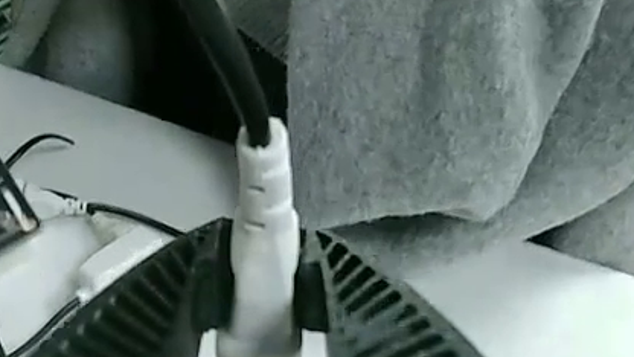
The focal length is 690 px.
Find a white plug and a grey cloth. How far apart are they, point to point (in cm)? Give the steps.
White plug: at (258, 345), depth ≈ 12.7 cm
Grey cloth: at (508, 70), depth ≈ 36.4 cm
Offset across the image ≈ 13.9 cm
Depth offset = 36.4 - 12.7 = 23.7 cm
Total distance = √(offset across the image² + depth offset²) = √(13.9² + 23.7²) = 27.5 cm
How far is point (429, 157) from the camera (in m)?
0.381
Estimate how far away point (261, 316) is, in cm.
12.4
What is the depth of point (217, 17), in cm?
10.2
